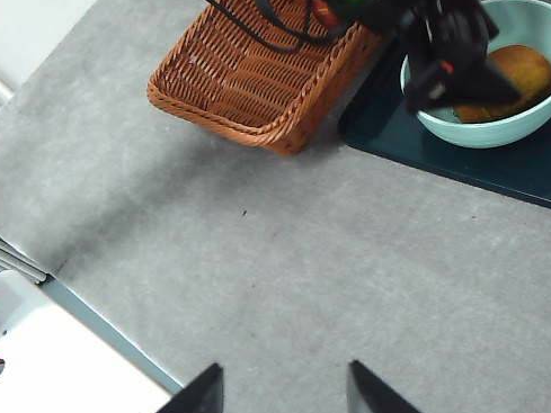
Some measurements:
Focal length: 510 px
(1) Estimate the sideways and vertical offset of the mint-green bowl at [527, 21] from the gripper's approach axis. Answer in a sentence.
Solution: The in-plane displacement from the gripper axis to the mint-green bowl at [527, 21] amounts to 177 millimetres right and 98 millimetres up.
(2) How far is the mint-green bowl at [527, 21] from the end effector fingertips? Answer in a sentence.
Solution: The Euclidean distance from the gripper fingertips to the mint-green bowl at [527, 21] is 363 millimetres.
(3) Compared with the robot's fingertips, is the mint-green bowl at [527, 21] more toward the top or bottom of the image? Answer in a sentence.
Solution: The mint-green bowl at [527, 21] is closer to the top edge than the robot's fingertips.
